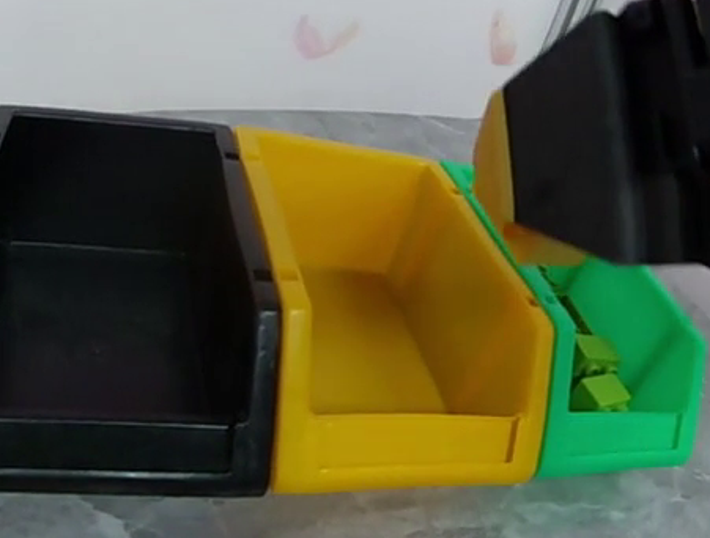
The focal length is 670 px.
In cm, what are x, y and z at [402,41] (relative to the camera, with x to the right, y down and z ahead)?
(4.8, -21.3, 59.2)

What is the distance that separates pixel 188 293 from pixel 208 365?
0.06m

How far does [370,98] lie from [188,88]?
7.38 inches

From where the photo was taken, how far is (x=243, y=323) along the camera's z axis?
0.23 metres

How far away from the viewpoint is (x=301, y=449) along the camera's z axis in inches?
8.87

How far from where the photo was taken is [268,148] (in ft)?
1.08

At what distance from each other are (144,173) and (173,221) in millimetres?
33

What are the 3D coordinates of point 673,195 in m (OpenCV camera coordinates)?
(0.070, -0.017, 0.131)

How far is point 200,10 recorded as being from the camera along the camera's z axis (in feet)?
1.52

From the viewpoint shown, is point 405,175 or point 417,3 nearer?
point 405,175

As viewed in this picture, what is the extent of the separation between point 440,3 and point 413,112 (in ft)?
0.39

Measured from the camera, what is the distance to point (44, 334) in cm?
27.7

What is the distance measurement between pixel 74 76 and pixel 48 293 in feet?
0.70

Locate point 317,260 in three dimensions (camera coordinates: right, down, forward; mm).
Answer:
(-22, -5, 383)

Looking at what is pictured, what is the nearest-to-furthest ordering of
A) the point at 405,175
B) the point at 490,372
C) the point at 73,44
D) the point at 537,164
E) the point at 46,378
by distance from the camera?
the point at 537,164 < the point at 46,378 < the point at 490,372 < the point at 405,175 < the point at 73,44

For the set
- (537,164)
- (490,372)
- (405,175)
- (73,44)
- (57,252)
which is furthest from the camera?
(73,44)

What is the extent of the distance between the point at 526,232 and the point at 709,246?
0.05 metres

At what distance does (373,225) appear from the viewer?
379 mm

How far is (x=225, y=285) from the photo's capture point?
0.26 meters

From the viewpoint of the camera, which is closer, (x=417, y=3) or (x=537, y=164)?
(x=537, y=164)

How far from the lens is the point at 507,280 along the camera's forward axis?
0.29 metres

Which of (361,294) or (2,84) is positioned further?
(2,84)

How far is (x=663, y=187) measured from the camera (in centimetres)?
13.3
